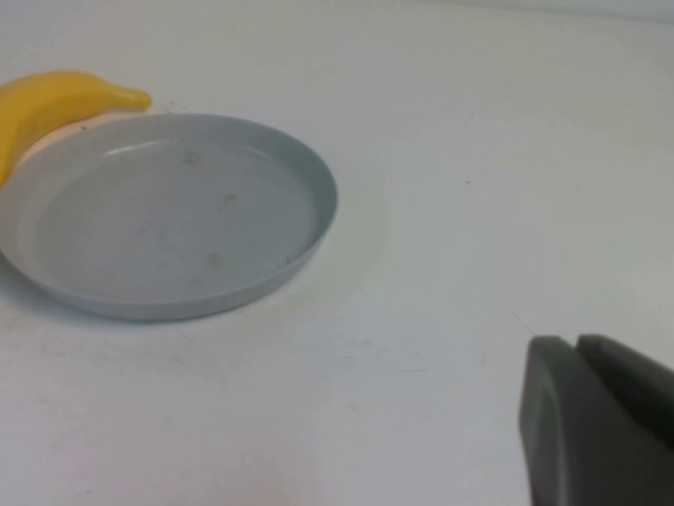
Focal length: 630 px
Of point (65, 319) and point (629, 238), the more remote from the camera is point (629, 238).
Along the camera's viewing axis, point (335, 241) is 36 cm out.
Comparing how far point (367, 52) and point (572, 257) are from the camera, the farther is point (367, 52).
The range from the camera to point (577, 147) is 46 cm.
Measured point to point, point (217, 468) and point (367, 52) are 42 cm apart.
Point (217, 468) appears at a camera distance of 24 cm.
